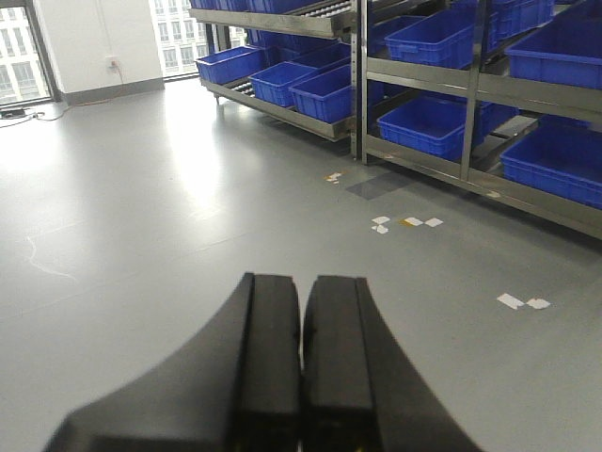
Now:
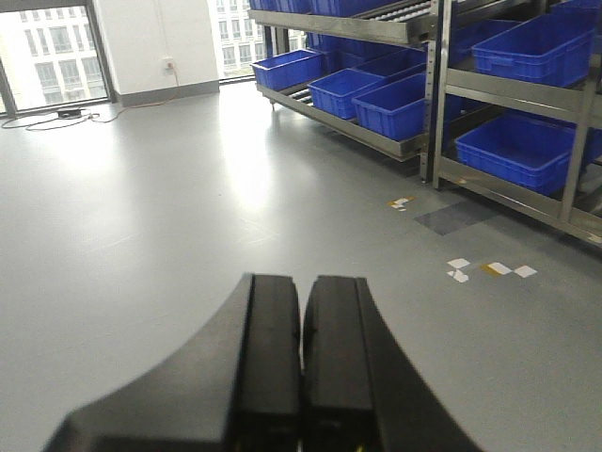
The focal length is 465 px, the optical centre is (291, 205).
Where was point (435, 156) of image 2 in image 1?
[362, 135]
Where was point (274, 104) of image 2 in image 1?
[218, 99]
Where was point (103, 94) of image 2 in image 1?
[47, 94]
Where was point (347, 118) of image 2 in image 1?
[286, 105]
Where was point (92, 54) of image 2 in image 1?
[35, 56]
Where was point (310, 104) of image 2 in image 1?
[252, 96]
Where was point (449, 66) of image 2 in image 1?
[368, 55]
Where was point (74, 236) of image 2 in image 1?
[33, 220]
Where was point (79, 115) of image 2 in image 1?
[23, 114]
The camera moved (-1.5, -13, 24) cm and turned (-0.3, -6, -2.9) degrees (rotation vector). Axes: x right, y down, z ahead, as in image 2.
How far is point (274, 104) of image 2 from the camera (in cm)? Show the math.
Same point in image 1: (218, 99)
Lens distortion: small
Corrected for the turn = (218, 99) rotated by (0.3, 6, 2.9) degrees = (273, 95)
Shift in y = 95 - 104 = -9 px, too small to triangulate
Depth ≈ 368.6 cm
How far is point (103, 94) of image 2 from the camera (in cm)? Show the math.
Same point in image 1: (47, 94)
Lens distortion: small
Corrected for the turn = (47, 94) rotated by (0.3, 6, 2.9) degrees = (111, 86)
Shift in x = 111 - 103 = 8 px, too small to triangulate
Depth ≈ 395.9 cm
